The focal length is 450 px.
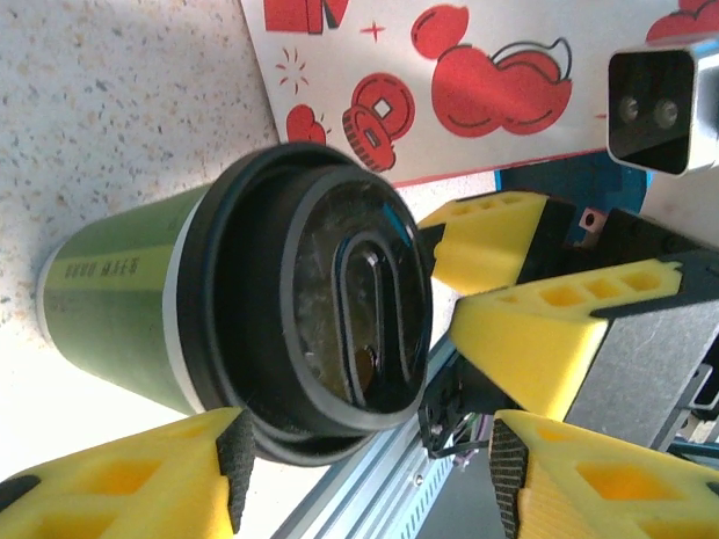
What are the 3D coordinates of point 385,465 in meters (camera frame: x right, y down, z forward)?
(0.022, 0.168, 0.386)

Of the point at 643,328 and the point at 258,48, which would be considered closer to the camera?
the point at 643,328

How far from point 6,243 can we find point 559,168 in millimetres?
701

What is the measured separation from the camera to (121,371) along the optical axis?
0.134 m

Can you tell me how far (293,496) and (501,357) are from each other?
216 mm

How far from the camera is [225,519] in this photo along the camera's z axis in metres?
0.079

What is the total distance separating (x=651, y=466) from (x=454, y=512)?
1.712 ft

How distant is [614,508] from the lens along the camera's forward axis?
5.6 centimetres

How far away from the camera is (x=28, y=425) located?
0.164 m

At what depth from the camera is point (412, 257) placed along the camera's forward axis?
0.140 m

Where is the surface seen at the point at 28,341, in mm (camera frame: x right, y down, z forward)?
(-121, 26, 164)

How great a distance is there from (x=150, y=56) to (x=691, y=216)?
0.235 m

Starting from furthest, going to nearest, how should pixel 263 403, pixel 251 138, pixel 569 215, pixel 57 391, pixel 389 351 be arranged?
1. pixel 251 138
2. pixel 569 215
3. pixel 57 391
4. pixel 389 351
5. pixel 263 403

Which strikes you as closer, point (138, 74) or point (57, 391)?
point (57, 391)

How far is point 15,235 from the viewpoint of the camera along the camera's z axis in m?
0.161

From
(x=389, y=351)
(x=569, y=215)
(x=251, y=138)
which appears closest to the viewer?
(x=389, y=351)

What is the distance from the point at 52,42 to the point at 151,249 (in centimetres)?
11.7

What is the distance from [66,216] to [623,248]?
218 mm

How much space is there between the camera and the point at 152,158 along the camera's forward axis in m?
0.206

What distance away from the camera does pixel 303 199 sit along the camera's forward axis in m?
0.104

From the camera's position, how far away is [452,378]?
494mm

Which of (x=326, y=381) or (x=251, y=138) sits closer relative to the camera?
(x=326, y=381)

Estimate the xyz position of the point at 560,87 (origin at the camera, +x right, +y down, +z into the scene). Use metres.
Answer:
(0.090, -0.081, 0.199)
